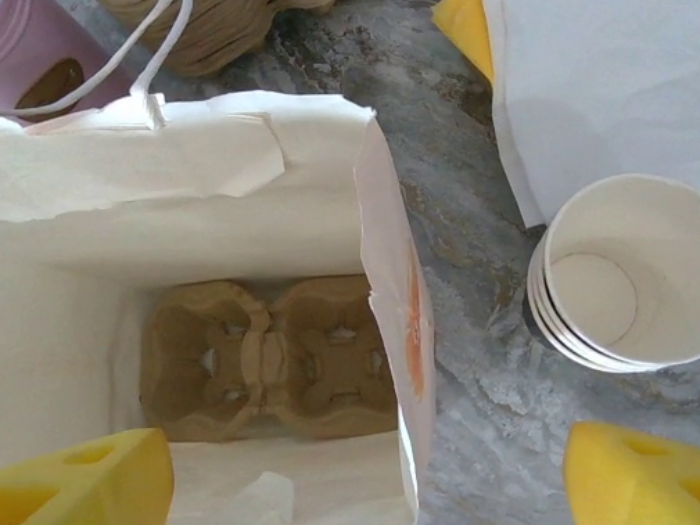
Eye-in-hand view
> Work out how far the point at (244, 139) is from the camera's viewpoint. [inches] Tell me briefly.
7.1 inches from the camera.
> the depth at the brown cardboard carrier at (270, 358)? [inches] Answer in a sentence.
That's 13.9 inches.
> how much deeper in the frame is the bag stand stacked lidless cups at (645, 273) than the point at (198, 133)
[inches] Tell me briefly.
Estimated 5.3 inches.
